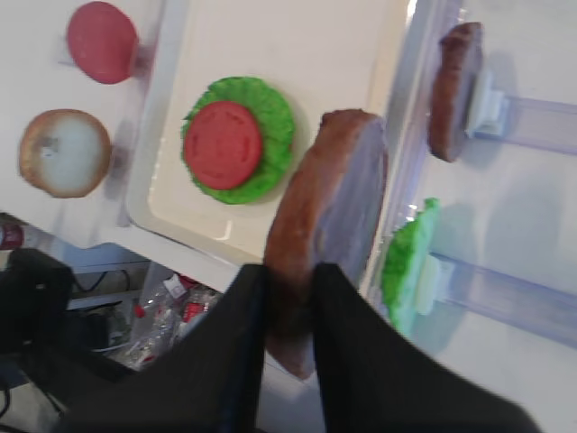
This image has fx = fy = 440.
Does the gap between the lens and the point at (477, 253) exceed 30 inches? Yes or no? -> no
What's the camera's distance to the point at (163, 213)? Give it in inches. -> 18.5 inches
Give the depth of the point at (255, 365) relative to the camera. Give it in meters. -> 0.099 meters
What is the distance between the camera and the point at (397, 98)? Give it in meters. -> 0.360 meters
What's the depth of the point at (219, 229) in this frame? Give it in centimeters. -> 43.7 centimeters
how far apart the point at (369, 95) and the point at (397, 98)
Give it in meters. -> 0.024 meters
